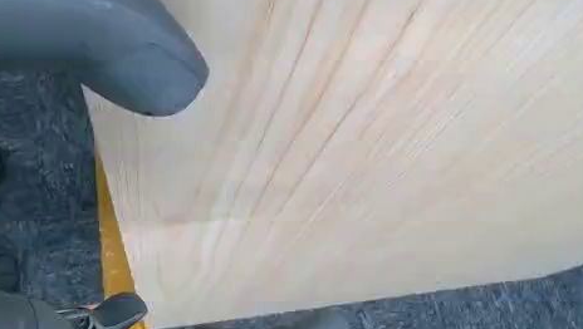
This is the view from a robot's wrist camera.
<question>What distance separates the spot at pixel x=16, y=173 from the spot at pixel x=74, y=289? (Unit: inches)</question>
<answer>6.6 inches</answer>
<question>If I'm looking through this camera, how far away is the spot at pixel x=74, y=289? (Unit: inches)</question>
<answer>25.0 inches</answer>
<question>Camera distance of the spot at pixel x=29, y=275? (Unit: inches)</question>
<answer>24.6 inches</answer>
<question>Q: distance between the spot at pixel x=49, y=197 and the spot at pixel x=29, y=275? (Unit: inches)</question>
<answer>4.0 inches</answer>
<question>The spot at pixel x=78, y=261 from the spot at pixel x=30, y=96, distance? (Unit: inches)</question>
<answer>9.3 inches</answer>
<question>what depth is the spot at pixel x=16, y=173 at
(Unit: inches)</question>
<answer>25.8 inches</answer>
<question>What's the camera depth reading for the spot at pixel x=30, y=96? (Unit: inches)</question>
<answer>27.2 inches</answer>
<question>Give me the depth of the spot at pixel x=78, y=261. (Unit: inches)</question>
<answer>25.4 inches</answer>
